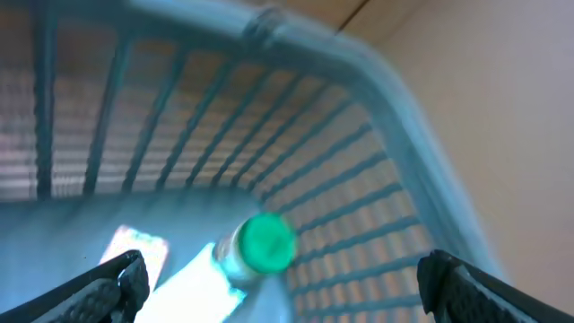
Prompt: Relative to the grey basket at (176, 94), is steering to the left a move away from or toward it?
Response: Toward

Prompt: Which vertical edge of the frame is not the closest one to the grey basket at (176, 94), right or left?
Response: Right

